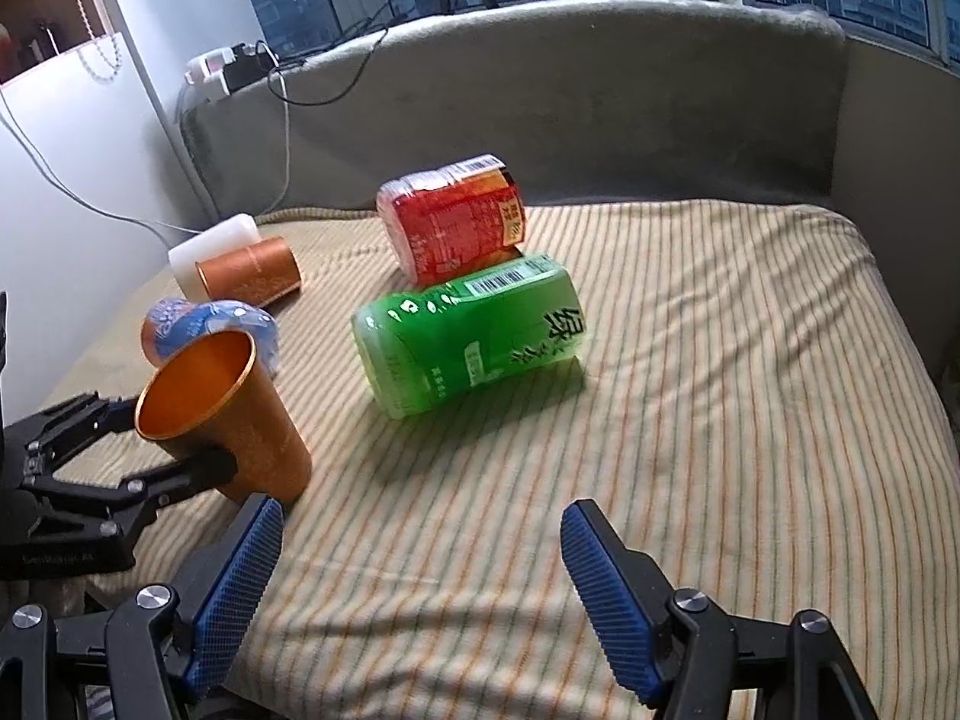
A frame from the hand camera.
Of left or right, which half of the picture contains the orange paper cup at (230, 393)?
A: right
B: left
-> B
If the orange paper cup were turned to face the green bottle at (489, 325), would it be facing to the right or left in the photo?
A: left
B: right
-> B
Is the left half of the image free of the part of the striped cushion at (747, 411)?
A: yes
B: no
-> A
